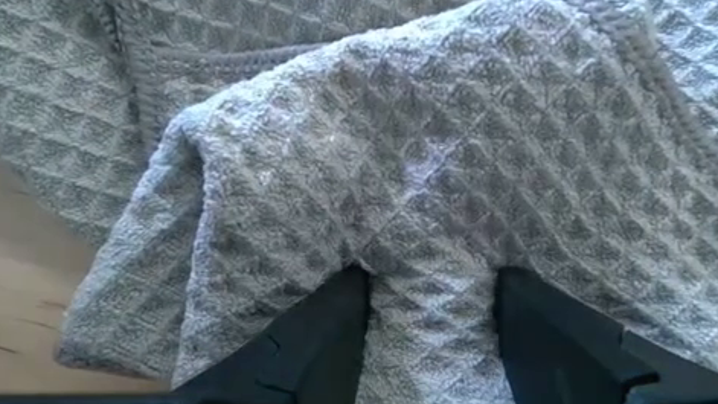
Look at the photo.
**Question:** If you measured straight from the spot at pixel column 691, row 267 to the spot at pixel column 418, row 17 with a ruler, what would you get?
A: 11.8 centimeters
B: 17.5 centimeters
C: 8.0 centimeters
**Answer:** C

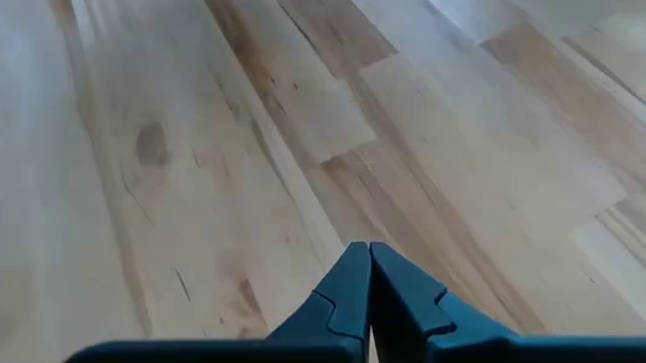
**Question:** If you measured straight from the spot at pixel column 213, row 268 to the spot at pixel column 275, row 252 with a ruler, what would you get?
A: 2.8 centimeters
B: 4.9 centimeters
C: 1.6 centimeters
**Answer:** A

